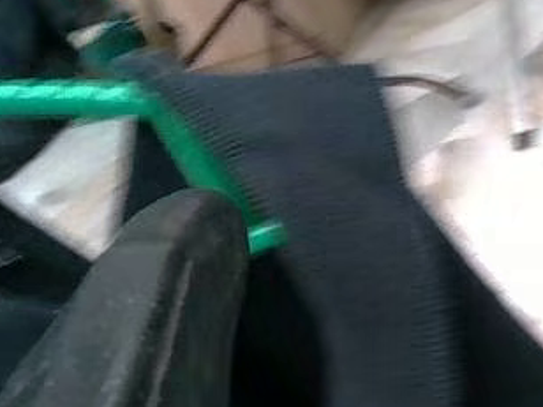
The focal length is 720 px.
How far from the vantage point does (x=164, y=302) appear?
69 millimetres

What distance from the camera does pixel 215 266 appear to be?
0.083 m

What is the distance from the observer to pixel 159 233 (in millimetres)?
80

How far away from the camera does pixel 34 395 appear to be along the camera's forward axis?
6.5 cm

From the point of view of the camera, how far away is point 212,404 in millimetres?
75

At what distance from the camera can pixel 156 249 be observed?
77 millimetres

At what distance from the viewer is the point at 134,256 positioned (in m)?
0.076
